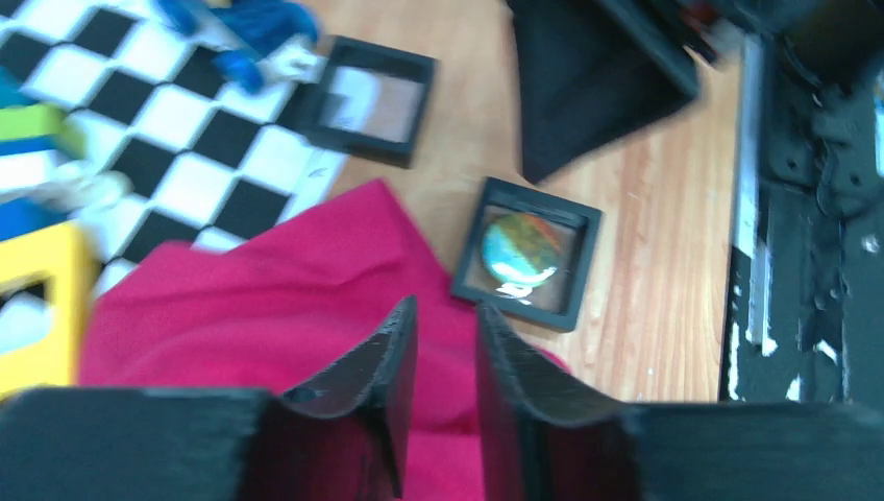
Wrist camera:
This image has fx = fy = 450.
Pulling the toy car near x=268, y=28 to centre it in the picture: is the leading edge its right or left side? right
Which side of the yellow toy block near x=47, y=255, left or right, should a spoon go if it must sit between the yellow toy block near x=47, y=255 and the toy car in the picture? right
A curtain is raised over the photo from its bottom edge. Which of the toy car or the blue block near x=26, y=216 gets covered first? the blue block
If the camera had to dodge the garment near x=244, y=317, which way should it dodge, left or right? right
